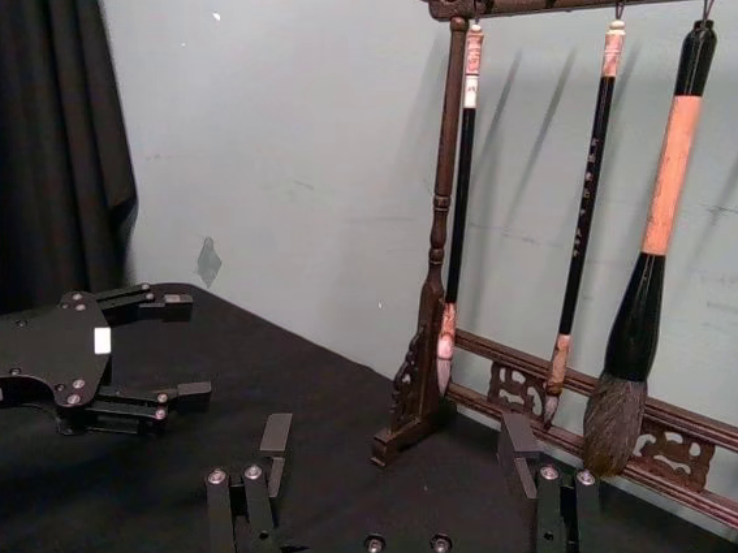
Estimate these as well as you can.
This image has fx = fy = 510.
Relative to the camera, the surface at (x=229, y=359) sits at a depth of 55.6 cm.
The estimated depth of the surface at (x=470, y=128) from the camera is 32.8 cm.
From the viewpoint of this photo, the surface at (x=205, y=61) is 66.0 cm away.
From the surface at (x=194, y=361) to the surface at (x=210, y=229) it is 23.9 cm.
